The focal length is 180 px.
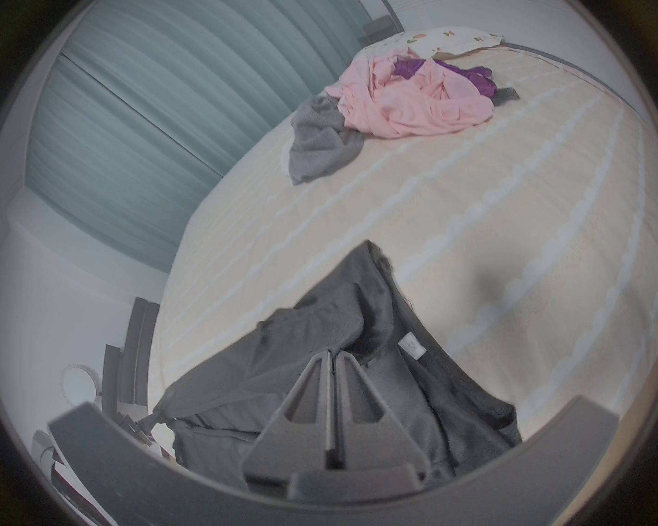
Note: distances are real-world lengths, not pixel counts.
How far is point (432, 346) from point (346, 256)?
0.383 ft

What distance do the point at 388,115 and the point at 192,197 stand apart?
1.786 metres

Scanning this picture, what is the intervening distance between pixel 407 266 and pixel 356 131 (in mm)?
287

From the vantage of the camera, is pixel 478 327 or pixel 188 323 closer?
pixel 478 327

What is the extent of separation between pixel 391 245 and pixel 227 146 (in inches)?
60.63

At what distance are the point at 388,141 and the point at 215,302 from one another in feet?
1.470

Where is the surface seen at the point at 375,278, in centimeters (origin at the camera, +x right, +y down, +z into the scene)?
(4.2, 1.4, 15.5)

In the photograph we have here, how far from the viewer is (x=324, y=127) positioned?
0.875 feet

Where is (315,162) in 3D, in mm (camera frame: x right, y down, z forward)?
(-22, -173, 282)

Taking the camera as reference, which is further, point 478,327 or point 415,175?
point 415,175

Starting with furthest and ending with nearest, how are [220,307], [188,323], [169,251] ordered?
[169,251], [188,323], [220,307]

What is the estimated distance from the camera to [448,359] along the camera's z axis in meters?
0.108

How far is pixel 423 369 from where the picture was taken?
11.0 cm

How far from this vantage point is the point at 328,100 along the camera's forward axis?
259 mm

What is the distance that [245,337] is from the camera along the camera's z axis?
8.77 inches

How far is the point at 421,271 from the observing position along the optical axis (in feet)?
0.491

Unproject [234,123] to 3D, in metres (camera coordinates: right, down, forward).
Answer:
(-0.693, -1.019, 0.998)

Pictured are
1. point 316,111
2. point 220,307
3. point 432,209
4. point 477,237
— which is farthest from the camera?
point 220,307

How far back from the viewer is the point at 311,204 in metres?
0.280

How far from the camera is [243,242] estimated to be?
0.364 metres

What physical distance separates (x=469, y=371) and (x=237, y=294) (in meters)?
0.333

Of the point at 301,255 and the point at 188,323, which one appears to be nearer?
the point at 301,255

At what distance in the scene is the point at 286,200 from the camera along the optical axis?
1.095 ft
